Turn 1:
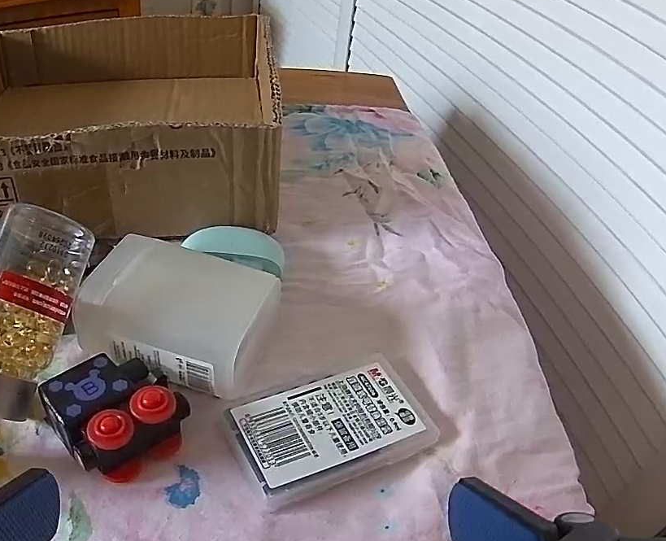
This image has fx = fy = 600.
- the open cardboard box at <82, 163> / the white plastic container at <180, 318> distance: 120 millimetres
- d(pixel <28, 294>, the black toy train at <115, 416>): 64 millimetres
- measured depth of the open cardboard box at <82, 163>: 312 millimetres
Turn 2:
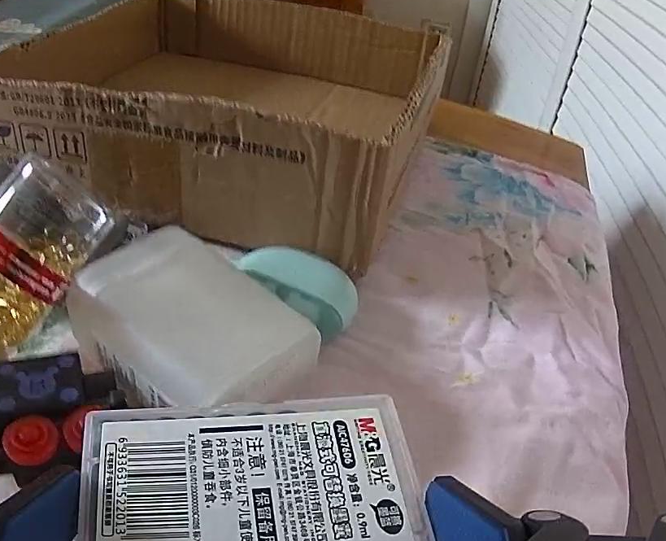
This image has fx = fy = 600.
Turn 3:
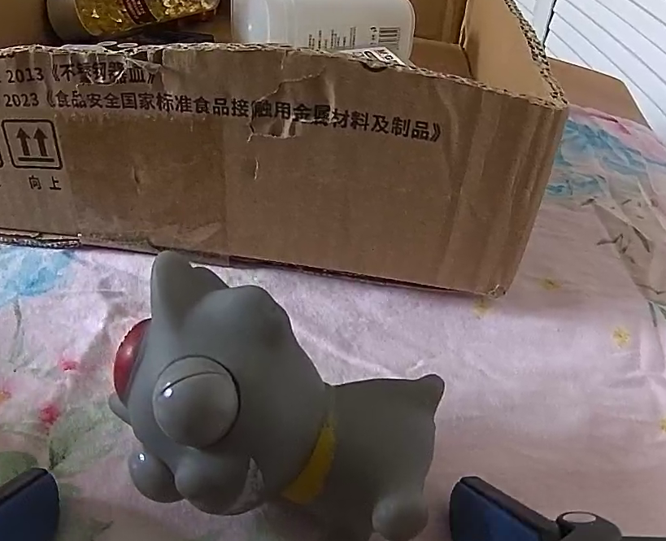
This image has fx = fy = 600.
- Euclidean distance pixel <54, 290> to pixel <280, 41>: 165 millimetres
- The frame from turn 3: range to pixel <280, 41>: 282 millimetres
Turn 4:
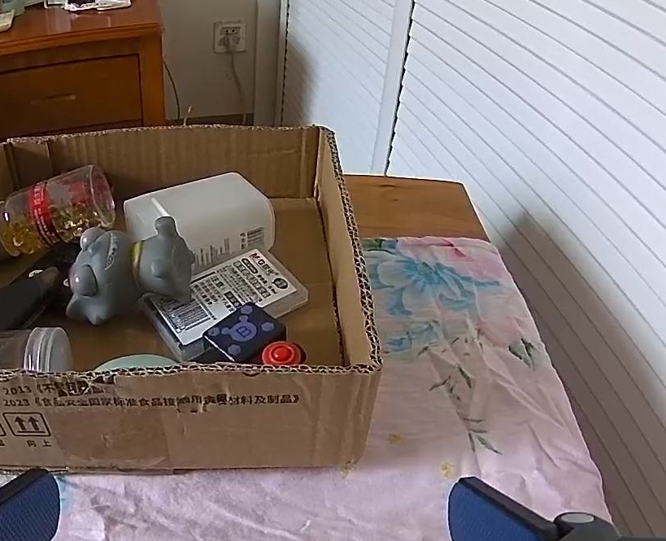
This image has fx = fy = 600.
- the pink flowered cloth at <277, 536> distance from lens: 270 millimetres
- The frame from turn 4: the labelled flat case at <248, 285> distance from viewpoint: 358 millimetres
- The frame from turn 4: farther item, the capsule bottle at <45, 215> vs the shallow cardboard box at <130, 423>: the capsule bottle
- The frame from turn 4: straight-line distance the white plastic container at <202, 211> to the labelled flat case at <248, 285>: 58 millimetres
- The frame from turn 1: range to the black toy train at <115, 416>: 226 millimetres
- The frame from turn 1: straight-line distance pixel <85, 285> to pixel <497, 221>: 456 millimetres
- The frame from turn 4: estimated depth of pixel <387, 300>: 409 millimetres
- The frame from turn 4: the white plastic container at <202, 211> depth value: 373 millimetres
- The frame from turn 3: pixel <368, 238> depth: 192 millimetres
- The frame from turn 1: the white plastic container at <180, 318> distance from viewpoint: 259 millimetres
